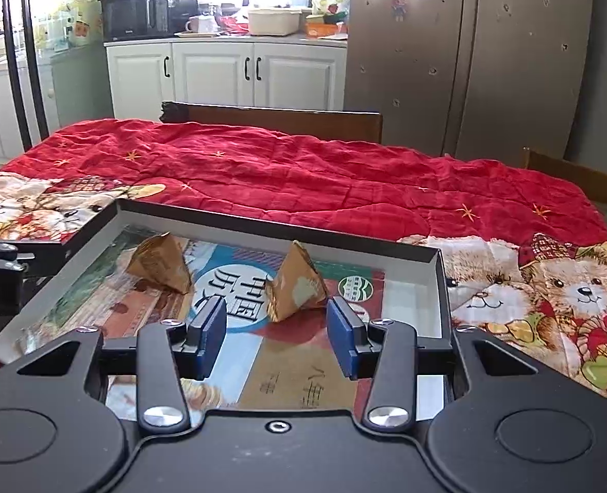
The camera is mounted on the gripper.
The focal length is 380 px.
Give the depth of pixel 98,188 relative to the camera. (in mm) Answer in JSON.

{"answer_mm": 450}

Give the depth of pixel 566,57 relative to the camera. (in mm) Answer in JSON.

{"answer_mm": 1018}

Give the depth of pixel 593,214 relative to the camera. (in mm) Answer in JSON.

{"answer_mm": 442}

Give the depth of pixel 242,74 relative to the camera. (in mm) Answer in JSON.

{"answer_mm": 1694}

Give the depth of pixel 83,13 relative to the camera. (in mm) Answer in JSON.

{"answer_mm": 1615}

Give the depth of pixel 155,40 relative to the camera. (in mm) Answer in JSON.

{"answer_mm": 1647}

